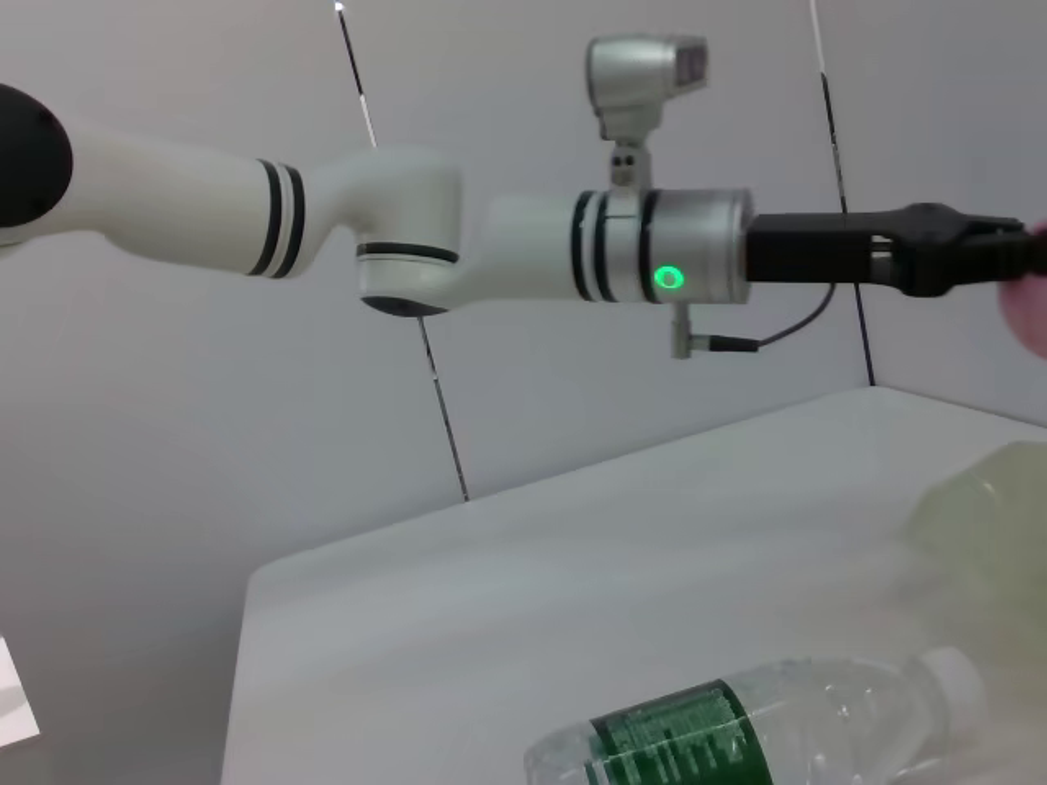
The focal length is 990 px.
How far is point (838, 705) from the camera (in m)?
0.374
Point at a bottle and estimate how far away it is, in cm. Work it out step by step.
Location: (812, 720)
Edges: (532, 747), (984, 710)
Size in the image = √((984 - 532)² + (747 - 710)²) = 454 px
True size ≈ 17.2 cm
Distance from the camera = focal length · true size / size in the image = 990 · 17.2 / 454 = 37.5 cm
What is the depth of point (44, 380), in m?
0.812
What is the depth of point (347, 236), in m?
0.845
